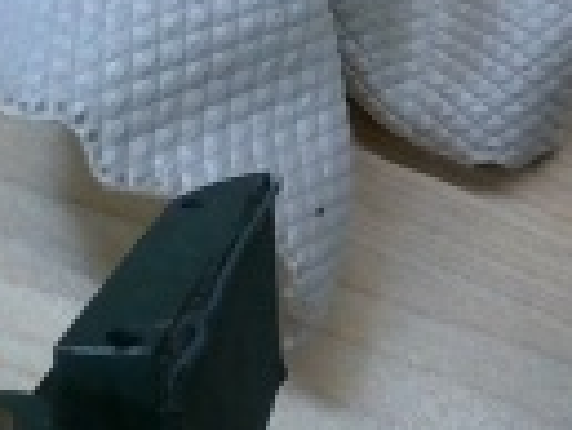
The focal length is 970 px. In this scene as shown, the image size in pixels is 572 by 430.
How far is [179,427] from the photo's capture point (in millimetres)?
73

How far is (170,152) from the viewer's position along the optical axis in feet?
0.394

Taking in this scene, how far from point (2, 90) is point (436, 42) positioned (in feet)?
0.208

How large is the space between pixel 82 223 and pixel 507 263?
0.222ft

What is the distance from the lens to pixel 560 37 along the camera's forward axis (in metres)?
0.139

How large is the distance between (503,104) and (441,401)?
0.045 meters

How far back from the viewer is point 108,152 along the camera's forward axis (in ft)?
0.385

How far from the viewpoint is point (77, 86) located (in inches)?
4.61

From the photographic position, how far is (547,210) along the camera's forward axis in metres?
0.146

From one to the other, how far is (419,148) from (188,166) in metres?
0.048

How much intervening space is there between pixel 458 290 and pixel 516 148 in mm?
23

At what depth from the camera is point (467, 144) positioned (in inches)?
5.73

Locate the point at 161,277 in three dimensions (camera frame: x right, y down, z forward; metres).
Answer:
(-0.010, 0.005, 0.082)

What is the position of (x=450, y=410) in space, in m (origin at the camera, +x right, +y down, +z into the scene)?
(0.024, 0.028, 0.136)

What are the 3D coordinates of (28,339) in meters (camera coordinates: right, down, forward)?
(-0.037, 0.018, 0.153)

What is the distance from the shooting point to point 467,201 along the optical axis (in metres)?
0.149

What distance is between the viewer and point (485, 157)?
0.145 m
